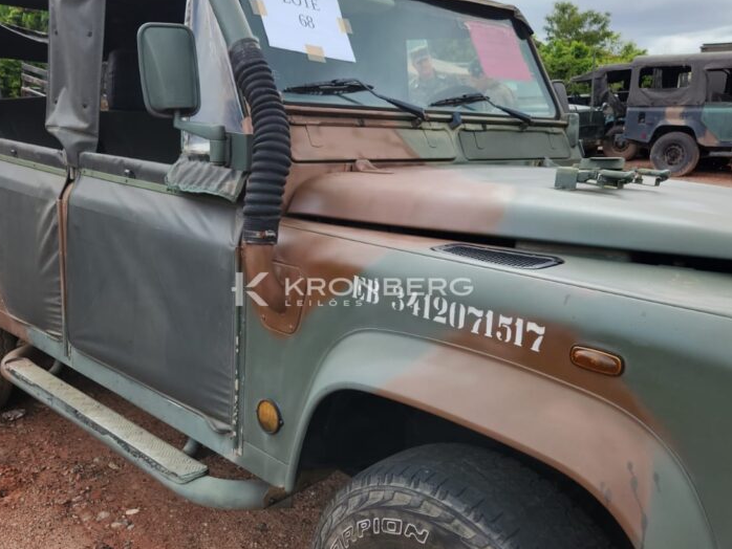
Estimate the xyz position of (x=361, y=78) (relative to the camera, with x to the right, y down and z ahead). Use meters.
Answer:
(-0.02, -0.65, 2.49)

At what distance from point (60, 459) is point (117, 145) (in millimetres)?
1752

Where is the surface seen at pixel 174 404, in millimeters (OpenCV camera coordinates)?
(-629, 429, 2434)

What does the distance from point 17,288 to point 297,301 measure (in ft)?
5.47

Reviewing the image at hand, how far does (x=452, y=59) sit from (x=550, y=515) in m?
1.89

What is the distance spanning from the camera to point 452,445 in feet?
5.85

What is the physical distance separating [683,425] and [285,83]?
149 centimetres

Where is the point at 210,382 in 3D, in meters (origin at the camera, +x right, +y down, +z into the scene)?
(-0.47, 0.33, 2.26)

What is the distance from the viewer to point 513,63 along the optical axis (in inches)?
127

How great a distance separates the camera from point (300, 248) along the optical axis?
2011mm

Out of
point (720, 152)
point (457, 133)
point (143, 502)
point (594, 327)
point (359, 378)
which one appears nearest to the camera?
point (594, 327)

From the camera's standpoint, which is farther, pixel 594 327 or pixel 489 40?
pixel 489 40

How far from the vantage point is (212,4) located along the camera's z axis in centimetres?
205

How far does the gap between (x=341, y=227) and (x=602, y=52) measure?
2597 cm

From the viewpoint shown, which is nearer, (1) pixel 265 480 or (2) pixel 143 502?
(1) pixel 265 480

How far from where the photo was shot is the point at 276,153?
187 cm

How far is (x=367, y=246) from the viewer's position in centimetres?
189

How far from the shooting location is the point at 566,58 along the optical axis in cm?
2335

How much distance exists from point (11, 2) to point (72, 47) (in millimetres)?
1057

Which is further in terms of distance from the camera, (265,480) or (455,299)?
(265,480)

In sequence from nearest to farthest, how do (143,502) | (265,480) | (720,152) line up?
(265,480) → (143,502) → (720,152)

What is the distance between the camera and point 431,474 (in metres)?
1.68

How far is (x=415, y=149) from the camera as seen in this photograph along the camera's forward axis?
2.51 meters
